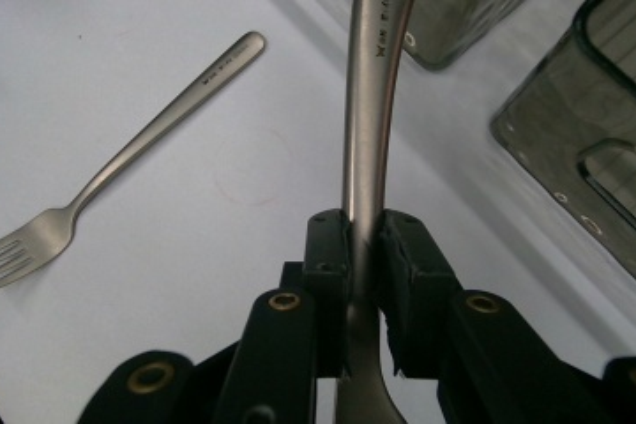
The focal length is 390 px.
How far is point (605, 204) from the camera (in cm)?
14.1
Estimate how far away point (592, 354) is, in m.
0.16
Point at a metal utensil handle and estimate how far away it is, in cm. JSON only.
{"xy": [246, 48], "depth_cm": 19.3}
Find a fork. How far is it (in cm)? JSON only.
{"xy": [15, 257], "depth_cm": 18.9}
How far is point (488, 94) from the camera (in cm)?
18.0
